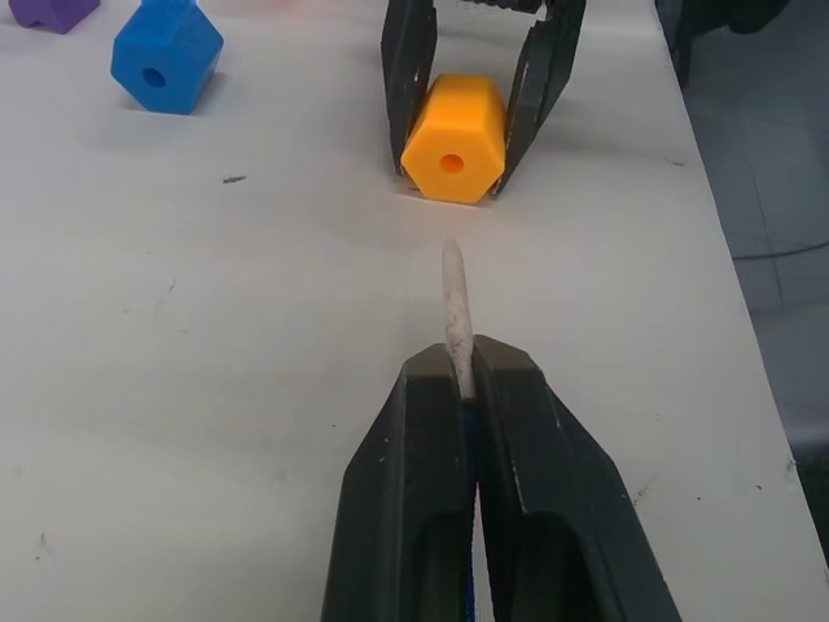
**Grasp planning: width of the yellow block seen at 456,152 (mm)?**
29mm

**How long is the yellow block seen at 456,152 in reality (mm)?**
41mm

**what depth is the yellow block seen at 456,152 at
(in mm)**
154mm

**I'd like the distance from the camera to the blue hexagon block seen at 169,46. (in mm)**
170mm

